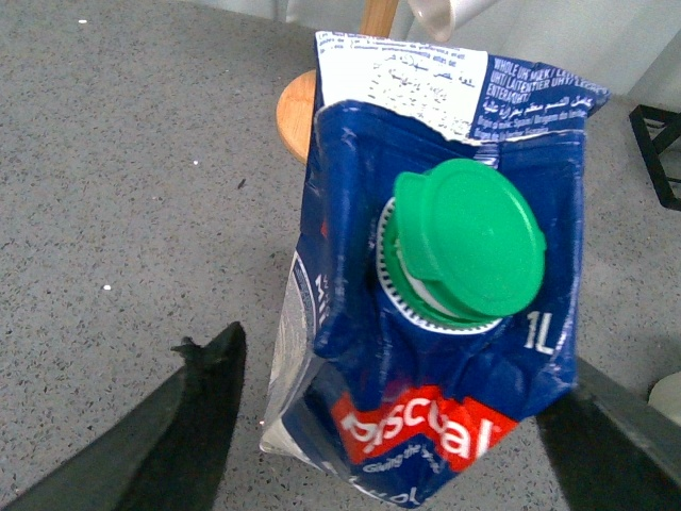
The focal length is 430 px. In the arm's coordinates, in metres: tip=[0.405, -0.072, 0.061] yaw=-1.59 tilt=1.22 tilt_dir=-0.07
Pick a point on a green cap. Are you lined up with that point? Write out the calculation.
Green cap: pixel (464, 247)
Where the gripper would land, going straight down: (383, 339)
Error right in the picture ≈ 0.004 m
Error up in the picture ≈ -0.004 m
Picture right, in the arm's axes = (cos(yaw), sin(yaw)) = (cos(-1.59), sin(-1.59)) = (-0.019, -1.000)
Picture up, in the arm's axes = (-sin(yaw), cos(yaw)) = (1.000, -0.019)
Move = error right * picture right + error up * picture up = 0.004 * (-0.019, -1.000) + (-0.004) * (1.000, -0.019) = (-0.004, -0.004) m
New position = tip + move = (0.405, -0.072) + (-0.004, -0.004) = (0.401, -0.076) m
Distance to move = sqrt((-0.004)^2 + (-0.004)^2) = 0.006 m
Lined up (within 0.02 m)? 0.006 < 0.02, so yes
